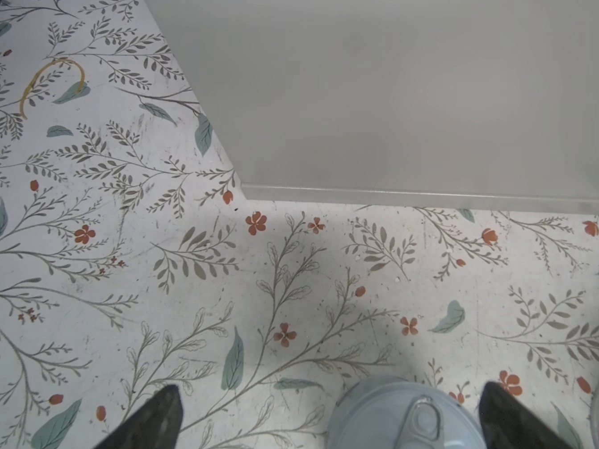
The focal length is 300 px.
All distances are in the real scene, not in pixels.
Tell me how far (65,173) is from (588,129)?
35.2 centimetres

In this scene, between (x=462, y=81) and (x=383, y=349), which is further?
(x=383, y=349)

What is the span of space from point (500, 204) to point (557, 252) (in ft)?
0.168

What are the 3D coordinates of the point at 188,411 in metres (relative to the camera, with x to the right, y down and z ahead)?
(-0.067, 0.108, 0.192)

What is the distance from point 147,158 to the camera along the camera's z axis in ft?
0.857

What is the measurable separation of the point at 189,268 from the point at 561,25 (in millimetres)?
231

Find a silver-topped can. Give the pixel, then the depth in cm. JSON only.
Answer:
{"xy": [409, 439], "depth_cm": 12.4}

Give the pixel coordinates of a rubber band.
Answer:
(34,81)

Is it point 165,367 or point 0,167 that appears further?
point 0,167

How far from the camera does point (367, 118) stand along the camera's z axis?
0.147m

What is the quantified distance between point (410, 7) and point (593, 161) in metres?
0.145

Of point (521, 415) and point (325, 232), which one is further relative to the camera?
point (325, 232)

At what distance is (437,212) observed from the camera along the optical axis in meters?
0.221

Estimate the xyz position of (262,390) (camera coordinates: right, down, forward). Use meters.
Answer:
(-0.022, 0.098, 0.192)

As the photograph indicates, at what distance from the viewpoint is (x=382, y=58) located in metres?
0.116

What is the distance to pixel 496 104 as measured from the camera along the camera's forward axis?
0.129 meters

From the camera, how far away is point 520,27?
98 millimetres

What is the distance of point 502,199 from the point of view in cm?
20.2

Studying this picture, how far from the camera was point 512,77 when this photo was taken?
0.115 meters
